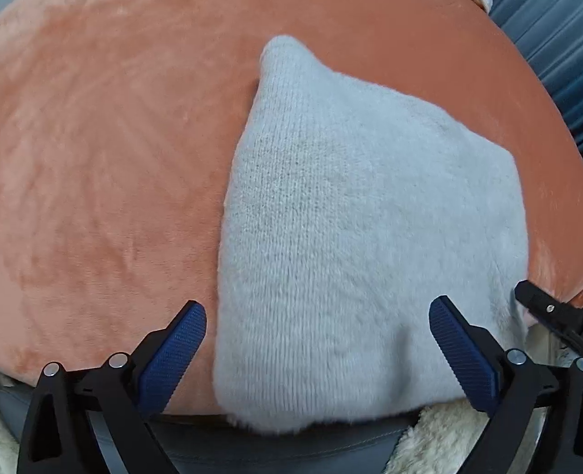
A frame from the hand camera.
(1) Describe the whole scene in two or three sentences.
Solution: A pale grey, fuzzy piece of fabric lies on a soft reddish-orange surface. The black fingers of a gripper, fitted with blue pads, reach in from the lower edge of the photo. Some dark blue-grey fabric and a fluffy, cream-coloured material show around the edges.
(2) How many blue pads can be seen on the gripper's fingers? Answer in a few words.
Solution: Two blue pads
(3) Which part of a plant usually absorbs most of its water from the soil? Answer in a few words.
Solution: The roots
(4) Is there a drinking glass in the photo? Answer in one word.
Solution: No
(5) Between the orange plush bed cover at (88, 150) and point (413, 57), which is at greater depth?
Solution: point (413, 57)
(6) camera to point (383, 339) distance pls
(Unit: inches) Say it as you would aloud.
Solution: six inches
